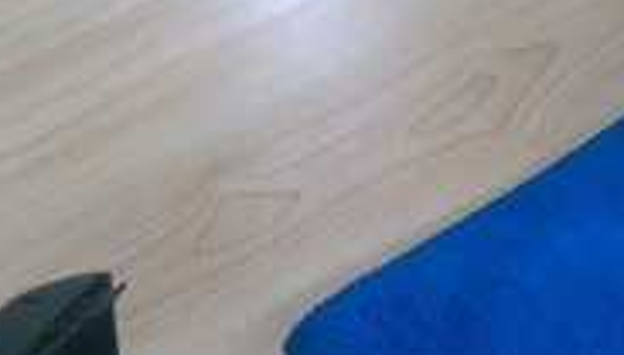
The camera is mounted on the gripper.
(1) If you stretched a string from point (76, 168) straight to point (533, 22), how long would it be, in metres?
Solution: Best guess: 0.148 metres.
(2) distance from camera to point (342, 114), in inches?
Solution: 8.6 inches or so.
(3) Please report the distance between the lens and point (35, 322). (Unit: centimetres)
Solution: Maybe 8.2 centimetres.
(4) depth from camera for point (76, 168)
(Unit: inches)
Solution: Somewhere near 8.0 inches.
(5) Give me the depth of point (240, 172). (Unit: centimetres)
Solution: Looks like 20.4 centimetres.
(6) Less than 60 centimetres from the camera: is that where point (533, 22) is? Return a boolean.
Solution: true
